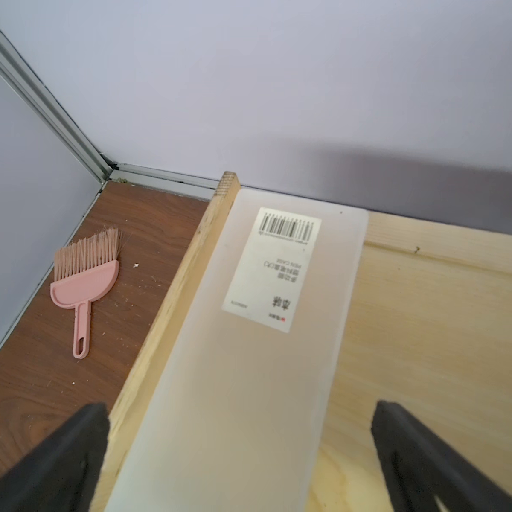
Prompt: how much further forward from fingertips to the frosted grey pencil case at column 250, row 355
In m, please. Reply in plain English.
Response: The remaining forward travel before the fingers are even with the frosted grey pencil case at column 250, row 355 is 0.047 meters.

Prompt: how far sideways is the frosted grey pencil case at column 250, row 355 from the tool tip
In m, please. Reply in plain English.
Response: With respect to the gripper tips, the lateral displacement of the frosted grey pencil case at column 250, row 355 is 0.012 meters right.

